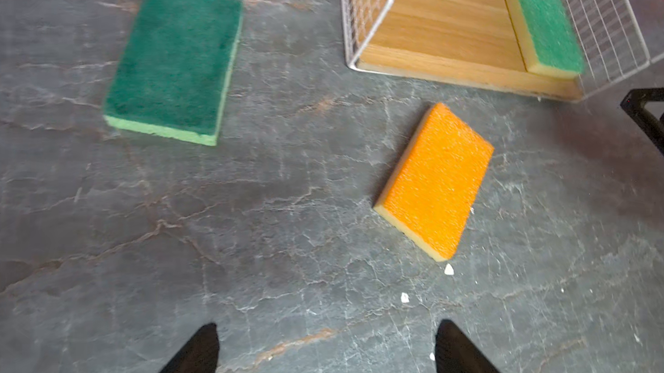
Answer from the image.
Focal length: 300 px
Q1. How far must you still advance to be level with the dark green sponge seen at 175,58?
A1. The dark green sponge seen at 175,58: 0.164 m.

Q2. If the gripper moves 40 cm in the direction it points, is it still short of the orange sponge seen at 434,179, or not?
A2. no

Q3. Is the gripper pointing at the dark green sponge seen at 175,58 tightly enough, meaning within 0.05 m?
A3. no

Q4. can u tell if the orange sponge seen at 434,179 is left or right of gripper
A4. For the orange sponge seen at 434,179, it's right.

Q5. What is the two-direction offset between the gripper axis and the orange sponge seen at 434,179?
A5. Move the gripper 0.093 m to the right and 0.034 m down.

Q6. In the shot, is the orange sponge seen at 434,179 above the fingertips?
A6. Yes.

